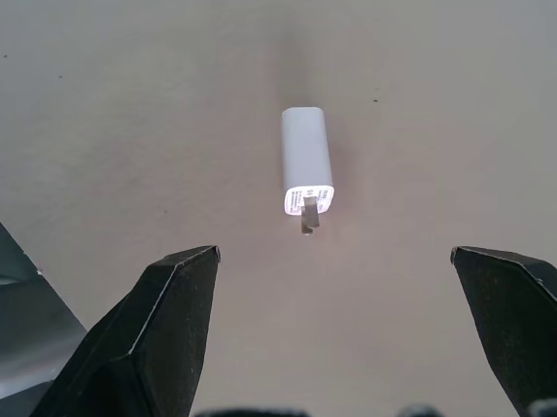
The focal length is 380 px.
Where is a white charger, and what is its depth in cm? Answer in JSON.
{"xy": [307, 176], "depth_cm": 19.5}
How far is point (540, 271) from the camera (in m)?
0.073
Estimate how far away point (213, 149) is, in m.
0.231
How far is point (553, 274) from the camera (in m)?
0.072
